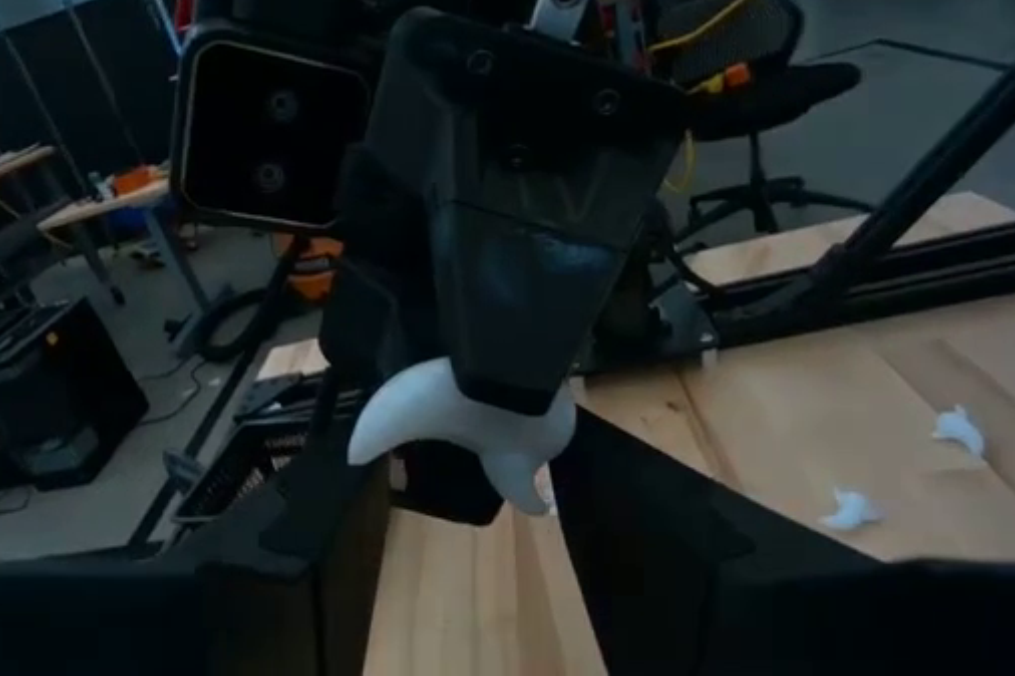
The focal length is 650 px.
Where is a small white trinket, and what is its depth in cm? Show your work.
Location: (460, 430)
Edge pixels: (371, 398), (561, 452)
Apparent size = sqrt((561 - 371)**2 + (452 - 398)**2) = 198 px
True size ~ 2.7 cm
Depth = focal length * true size / apparent size = 650 * 2.7 / 198 = 8.9 cm
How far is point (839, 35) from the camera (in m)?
4.27
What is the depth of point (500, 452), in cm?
8.6
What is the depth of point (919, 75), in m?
3.36
